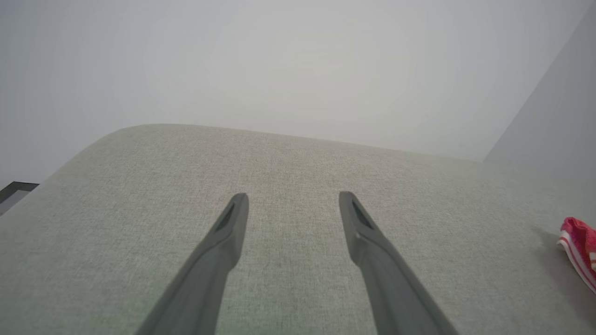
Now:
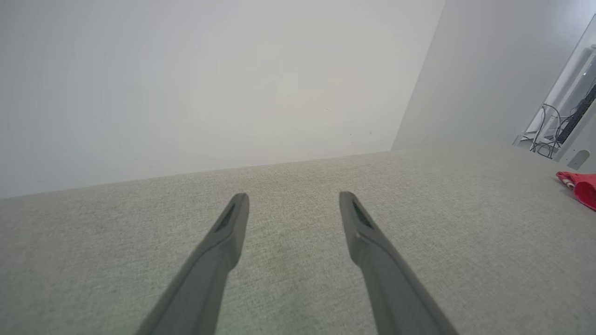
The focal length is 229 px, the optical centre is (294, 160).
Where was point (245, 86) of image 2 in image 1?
[365, 83]
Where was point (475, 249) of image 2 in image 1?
[530, 229]
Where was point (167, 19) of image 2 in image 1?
[328, 27]
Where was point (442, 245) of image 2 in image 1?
[503, 218]
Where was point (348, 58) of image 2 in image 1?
[459, 74]
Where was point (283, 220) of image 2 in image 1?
[390, 172]
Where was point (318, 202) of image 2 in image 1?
[414, 170]
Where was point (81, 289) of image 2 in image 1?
[284, 169]
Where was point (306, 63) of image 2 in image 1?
[420, 73]
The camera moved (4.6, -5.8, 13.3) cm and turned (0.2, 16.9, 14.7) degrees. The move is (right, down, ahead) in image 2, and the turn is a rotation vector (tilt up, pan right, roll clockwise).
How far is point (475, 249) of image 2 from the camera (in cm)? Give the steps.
Same point in image 1: (530, 229)
Lens distortion: too large to triangulate
Depth ~ 19.4 cm
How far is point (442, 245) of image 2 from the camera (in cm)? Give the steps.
Same point in image 1: (503, 218)
Lens distortion: too large to triangulate
Depth ~ 19.4 cm
